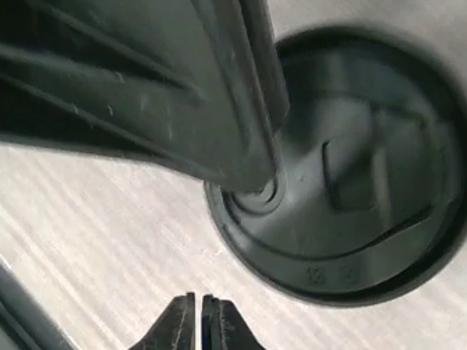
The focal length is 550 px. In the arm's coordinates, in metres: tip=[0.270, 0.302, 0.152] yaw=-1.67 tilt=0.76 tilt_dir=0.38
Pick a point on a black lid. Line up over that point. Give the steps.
Black lid: at (370, 204)
Where the gripper would land: (313, 229)
Gap right in the image ≈ 0.039 m
Gap up in the image ≈ 0.029 m
Image right, in the arm's axes = (cos(yaw), sin(yaw)) = (cos(-1.67), sin(-1.67)) = (-0.099, -0.995)
Image up, in the arm's axes = (-sin(yaw), cos(yaw)) = (0.995, -0.099)
Move = gap right × image right + gap up × image up = 0.039 × (-0.099, -0.995) + 0.029 × (0.995, -0.099) = (0.025, -0.042) m
New position = tip + move = (0.270, 0.302) + (0.025, -0.042) = (0.295, 0.260) m
Length of the move = √(0.025² + (-0.042)²) = 0.049 m
Lined up before moving (within 0.02 m)? 0.049 ≥ 0.02, so no
